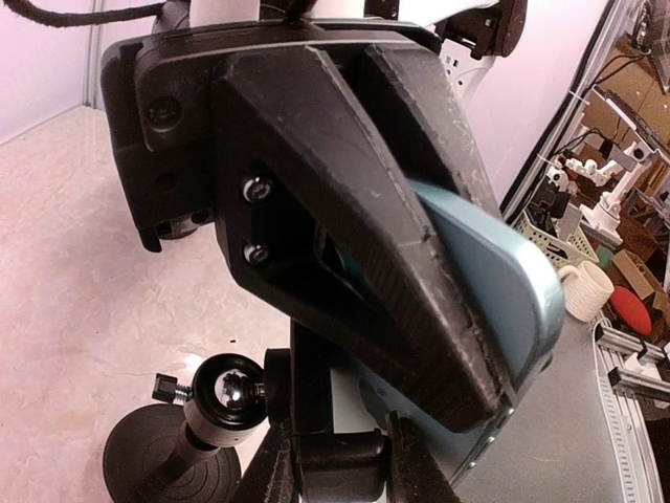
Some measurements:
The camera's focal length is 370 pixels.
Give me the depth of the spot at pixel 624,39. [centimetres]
45.2
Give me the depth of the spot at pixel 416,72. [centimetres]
7.2
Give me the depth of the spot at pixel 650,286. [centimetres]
205.5
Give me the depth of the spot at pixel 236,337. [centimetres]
38.7
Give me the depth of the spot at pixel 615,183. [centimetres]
104.8
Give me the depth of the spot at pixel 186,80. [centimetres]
6.1
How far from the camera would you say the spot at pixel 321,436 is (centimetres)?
8.0
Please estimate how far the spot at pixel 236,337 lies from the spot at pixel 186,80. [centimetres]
35.8
